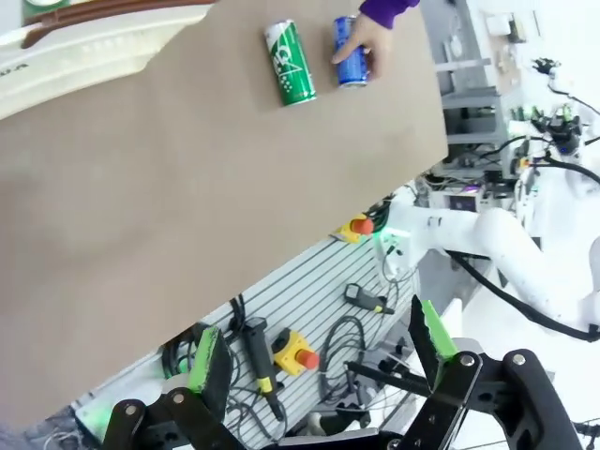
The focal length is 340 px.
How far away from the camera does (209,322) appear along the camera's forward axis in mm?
616

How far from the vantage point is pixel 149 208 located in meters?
0.390

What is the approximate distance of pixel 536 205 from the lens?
7.848 ft

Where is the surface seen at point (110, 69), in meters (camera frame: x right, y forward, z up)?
(-0.209, 0.286, 0.182)

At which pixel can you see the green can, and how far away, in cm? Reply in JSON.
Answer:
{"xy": [291, 63], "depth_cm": 45.8}

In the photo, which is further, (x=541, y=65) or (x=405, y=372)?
(x=541, y=65)

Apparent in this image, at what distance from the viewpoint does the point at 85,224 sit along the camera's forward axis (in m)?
0.336

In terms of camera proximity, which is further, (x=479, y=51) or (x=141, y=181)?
(x=479, y=51)

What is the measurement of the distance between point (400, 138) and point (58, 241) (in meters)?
0.723

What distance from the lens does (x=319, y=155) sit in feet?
1.917

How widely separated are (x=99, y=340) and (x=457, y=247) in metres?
0.828

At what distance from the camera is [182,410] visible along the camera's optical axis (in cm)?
8.6

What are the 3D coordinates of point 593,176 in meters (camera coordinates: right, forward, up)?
(0.769, 0.662, 0.171)

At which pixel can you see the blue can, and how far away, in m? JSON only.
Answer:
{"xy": [352, 61], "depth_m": 0.548}

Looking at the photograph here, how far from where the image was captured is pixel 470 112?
99.50 inches

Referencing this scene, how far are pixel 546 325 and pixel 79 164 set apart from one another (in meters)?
0.880

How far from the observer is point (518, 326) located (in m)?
2.762

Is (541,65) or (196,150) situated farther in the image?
(541,65)

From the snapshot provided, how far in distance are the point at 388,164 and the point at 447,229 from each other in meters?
0.254
